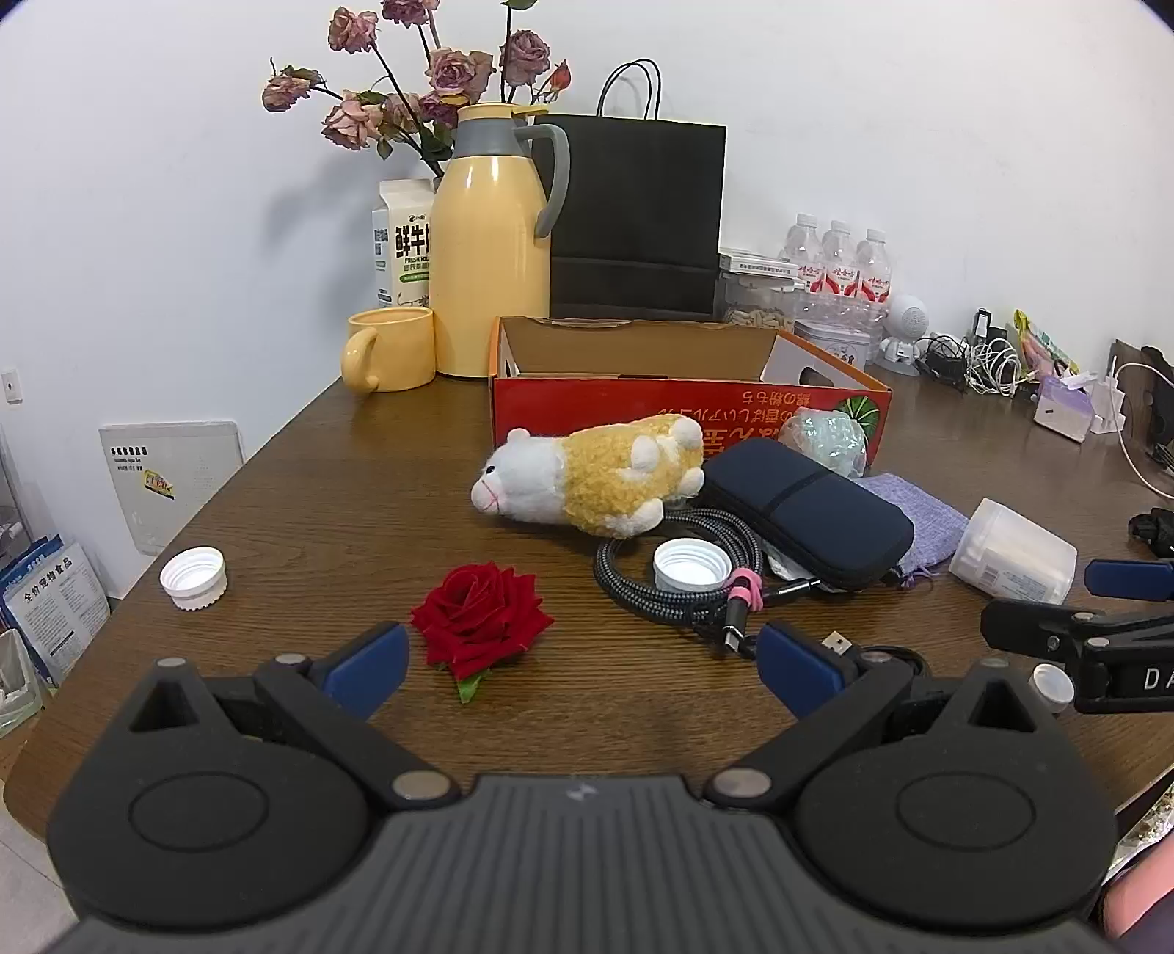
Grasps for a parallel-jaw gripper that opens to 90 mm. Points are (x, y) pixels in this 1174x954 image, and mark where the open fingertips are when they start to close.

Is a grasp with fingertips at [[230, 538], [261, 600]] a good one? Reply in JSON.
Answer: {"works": false, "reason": "misses"}

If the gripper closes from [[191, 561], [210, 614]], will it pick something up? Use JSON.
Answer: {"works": true}

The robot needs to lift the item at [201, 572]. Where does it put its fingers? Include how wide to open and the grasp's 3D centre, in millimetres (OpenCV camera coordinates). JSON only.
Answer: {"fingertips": [[153, 607], [243, 567]], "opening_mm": 63, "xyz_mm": [-220, 55, 253]}

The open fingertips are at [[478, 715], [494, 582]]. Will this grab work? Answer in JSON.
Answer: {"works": true}

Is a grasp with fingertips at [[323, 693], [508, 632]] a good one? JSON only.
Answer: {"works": false, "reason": "finger_hits_object"}

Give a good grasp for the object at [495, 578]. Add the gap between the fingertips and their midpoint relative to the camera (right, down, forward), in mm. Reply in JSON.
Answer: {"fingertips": [[393, 665], [571, 607]], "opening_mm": 89, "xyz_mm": [-44, 66, 238]}

